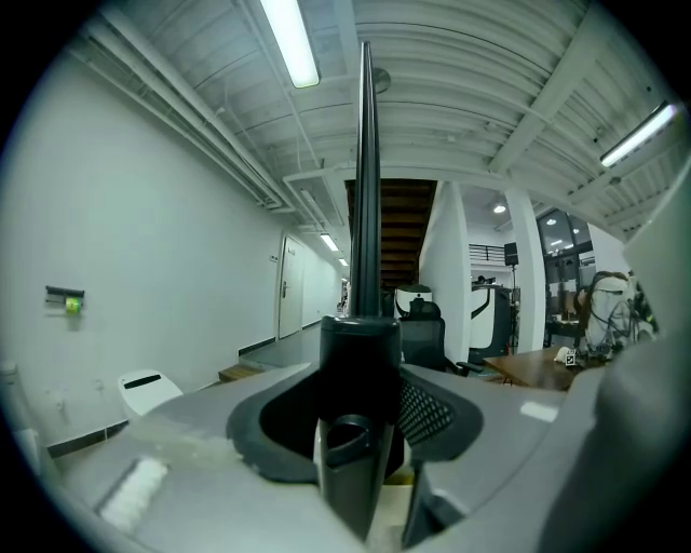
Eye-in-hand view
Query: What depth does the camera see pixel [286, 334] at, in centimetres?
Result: 305.3 centimetres.
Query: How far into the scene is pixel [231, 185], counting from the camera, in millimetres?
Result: 1654 millimetres.
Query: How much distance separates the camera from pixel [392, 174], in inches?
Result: 65.6 inches.
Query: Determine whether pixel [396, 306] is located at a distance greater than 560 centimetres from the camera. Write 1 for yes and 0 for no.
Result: 0
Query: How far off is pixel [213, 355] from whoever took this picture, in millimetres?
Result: 1424 millimetres.
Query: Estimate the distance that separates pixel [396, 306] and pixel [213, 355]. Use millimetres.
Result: 2470 millimetres.
